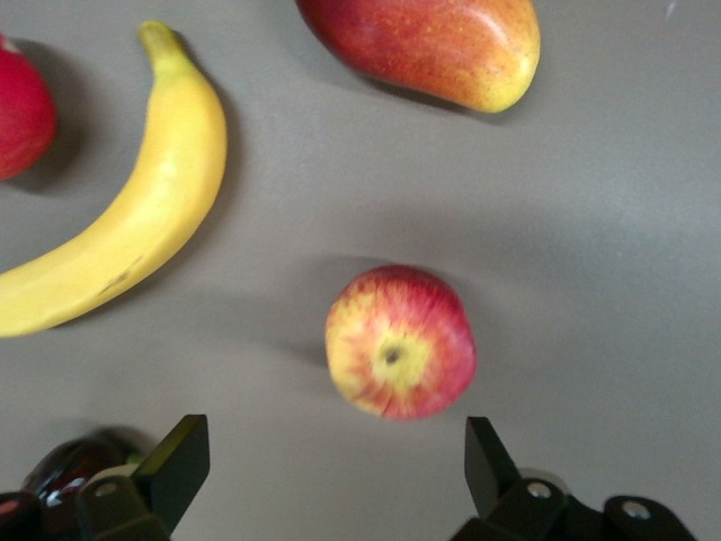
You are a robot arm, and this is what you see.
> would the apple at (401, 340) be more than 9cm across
nope
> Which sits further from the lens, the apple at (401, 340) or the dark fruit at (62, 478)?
the dark fruit
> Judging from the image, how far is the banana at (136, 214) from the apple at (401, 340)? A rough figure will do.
14cm
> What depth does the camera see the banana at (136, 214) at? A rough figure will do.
21cm
